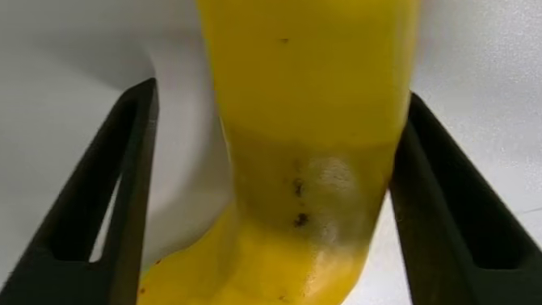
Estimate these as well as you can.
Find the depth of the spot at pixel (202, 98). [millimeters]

113 millimeters or so.

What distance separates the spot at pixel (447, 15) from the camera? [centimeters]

About 9.7 centimeters.

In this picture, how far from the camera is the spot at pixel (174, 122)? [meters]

About 0.118 meters.

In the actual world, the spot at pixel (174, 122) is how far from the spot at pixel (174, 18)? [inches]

Looks like 1.1 inches.

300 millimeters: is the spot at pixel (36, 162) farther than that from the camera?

No

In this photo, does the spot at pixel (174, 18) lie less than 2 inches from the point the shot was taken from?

No

